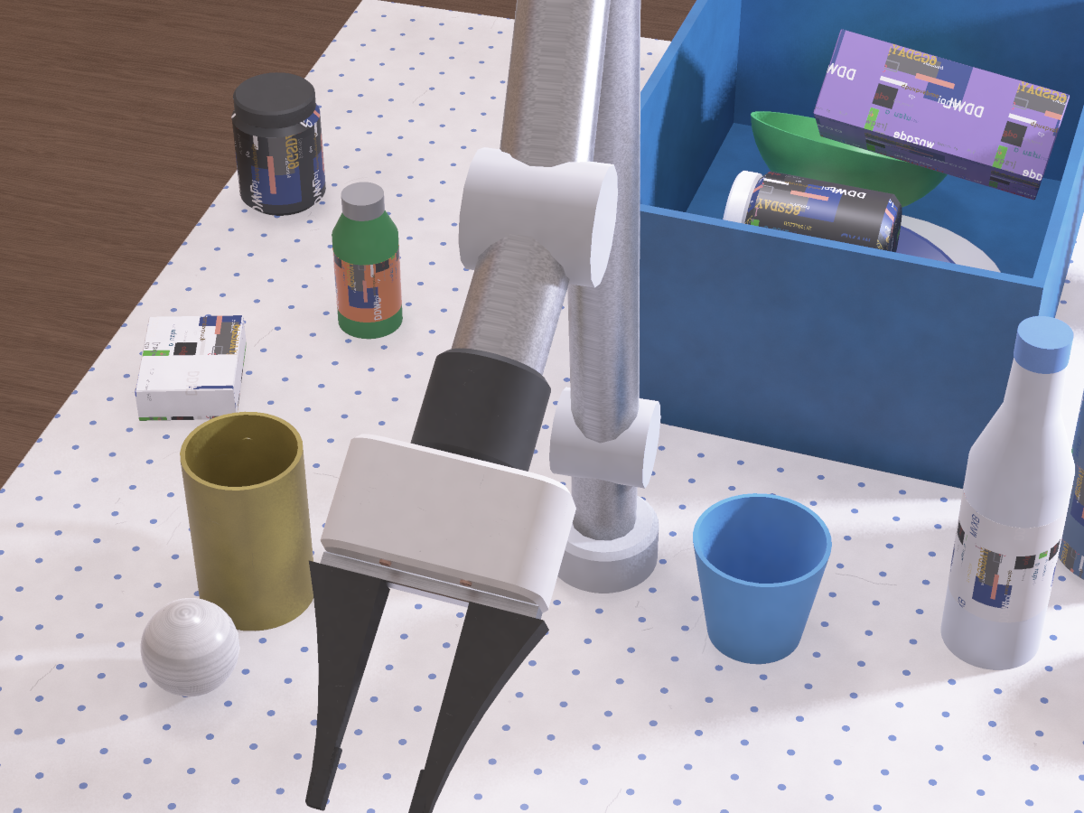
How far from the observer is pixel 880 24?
167.1 centimetres

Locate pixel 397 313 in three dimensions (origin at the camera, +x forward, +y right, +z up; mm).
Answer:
(1544, -105, 67)

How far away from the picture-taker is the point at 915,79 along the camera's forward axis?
1474 mm

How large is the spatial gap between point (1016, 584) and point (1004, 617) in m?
0.027

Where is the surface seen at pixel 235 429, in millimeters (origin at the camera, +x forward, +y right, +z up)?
(1300, -186, -14)

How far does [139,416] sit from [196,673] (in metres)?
0.285

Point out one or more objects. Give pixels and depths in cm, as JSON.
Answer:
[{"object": "mug", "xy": [249, 522], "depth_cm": 125.7}, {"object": "bottle", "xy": [1013, 509], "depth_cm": 120.7}]

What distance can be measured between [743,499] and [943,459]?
0.595 ft

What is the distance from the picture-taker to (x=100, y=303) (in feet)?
8.942

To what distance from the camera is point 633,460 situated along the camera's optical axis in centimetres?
127.1

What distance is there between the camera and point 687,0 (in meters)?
3.353

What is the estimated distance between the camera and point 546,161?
0.903 meters

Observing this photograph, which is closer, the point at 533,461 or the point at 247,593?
the point at 247,593

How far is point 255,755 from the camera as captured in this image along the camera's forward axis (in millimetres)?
1233

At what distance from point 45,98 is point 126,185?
279mm

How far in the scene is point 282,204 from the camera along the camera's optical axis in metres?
1.654

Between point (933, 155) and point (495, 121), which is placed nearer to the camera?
point (933, 155)
